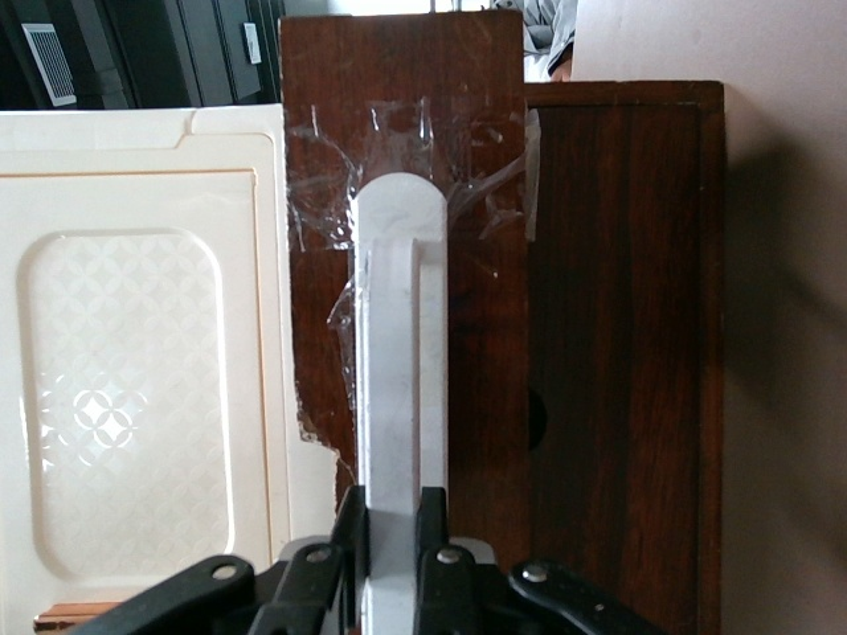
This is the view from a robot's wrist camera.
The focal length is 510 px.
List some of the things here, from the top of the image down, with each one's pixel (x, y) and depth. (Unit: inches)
brown wooden board: [467, 66]; 6.4 in
clear tape: [485, 163]; 6.6 in
brown wooden board: [625, 258]; 10.6 in
dark brown wooden cabinet: [585, 357]; 10.8 in

